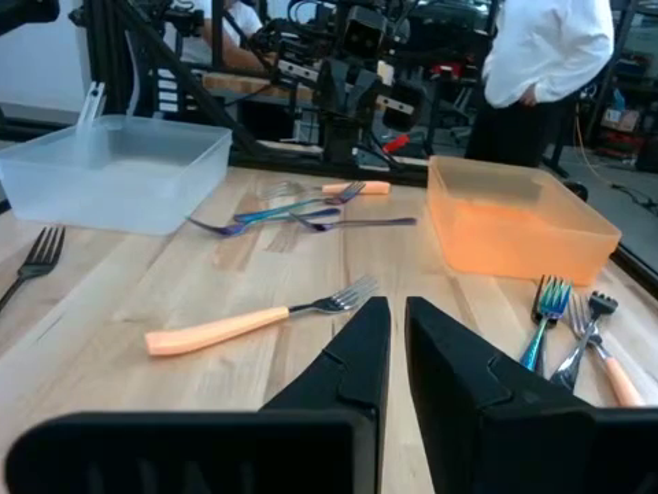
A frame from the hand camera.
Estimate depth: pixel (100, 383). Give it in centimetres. 28.3
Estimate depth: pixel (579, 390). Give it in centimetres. 30.2
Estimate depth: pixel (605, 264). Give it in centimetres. 47.9
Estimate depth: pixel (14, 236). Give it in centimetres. 42.1
